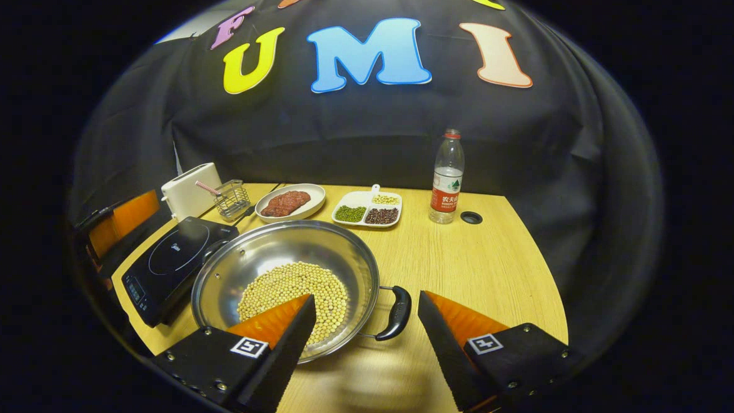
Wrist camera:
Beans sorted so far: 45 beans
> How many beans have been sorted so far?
45 beans
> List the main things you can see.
Pan of beans, induction cooktop, wire basket, plate of meat, divided dish, bottle, table, colourful letters
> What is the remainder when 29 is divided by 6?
5
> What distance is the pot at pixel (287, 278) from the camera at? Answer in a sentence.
In this image, the depth of the pot at pixel (287, 278) is roughly 28.4 centimeters.
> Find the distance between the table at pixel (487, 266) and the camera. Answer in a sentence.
The range from the camera to the table at pixel (487, 266) is 29.2 centimeters.
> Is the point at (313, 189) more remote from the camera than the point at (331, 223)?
yes
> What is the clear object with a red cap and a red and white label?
It is a plastic bottle.
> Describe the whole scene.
A gripper with orange and black fingers reaches over a pale wooden table set up with cooking things and food. Behind the table hangs a dark cloth with large colourful letters on it.
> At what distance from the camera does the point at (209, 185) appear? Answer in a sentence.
The range from the camera to the point at (209, 185) is 52.6 centimeters.
